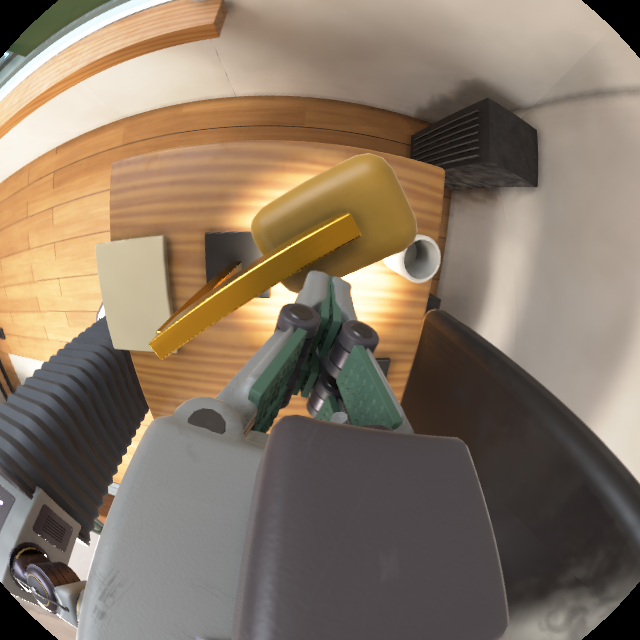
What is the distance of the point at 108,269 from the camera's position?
14.41 inches

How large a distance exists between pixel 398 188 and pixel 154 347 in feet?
0.65

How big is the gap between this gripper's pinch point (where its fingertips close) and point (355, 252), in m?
0.07

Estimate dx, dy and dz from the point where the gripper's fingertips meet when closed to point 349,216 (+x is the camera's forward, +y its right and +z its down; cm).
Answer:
(-0.6, 1.9, -6.1)

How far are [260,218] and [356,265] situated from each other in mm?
78

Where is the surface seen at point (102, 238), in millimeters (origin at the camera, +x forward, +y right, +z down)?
(973, -1228, -460)

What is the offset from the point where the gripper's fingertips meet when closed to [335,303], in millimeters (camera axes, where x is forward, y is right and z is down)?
(-26, 9, -11)

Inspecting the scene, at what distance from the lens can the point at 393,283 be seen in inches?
18.70

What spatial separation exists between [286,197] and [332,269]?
62mm

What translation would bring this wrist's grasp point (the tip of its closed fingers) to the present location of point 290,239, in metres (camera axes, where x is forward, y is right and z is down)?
(0.027, -0.018, -0.059)

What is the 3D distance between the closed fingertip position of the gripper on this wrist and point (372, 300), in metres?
0.37

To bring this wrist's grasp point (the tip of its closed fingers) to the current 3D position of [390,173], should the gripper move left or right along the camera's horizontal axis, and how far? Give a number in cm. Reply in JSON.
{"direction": "right", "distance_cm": 4.9}

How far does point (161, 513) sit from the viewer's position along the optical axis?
1.00 inches

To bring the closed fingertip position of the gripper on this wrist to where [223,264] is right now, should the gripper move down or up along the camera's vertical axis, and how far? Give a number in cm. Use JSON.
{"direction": "up", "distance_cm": 10.1}

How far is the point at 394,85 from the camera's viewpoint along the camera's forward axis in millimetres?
673

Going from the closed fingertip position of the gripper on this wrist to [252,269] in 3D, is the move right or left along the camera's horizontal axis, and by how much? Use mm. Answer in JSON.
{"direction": "left", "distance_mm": 36}

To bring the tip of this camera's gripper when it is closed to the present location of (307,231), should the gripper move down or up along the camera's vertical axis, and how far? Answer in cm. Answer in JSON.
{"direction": "up", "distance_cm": 5.9}

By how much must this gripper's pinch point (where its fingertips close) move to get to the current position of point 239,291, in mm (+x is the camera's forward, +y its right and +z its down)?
(3, -44, -20)

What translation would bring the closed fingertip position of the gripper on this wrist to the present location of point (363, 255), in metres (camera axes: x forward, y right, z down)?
(0.033, 0.033, -0.049)

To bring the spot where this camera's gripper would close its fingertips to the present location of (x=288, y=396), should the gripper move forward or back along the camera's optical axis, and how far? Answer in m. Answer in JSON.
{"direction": "back", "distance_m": 0.026}
